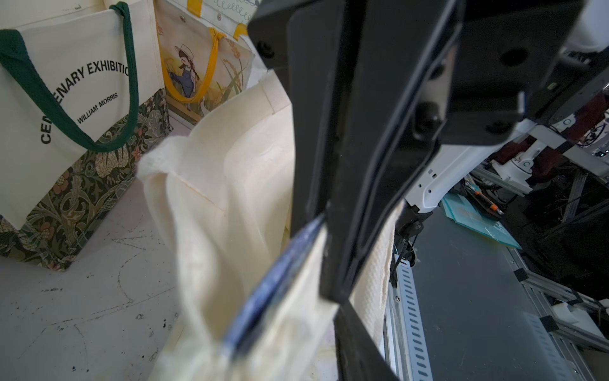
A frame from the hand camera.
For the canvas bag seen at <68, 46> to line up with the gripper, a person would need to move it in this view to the right.
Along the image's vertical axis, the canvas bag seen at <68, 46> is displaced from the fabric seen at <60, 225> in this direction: up.
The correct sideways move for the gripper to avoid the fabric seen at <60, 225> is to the right.
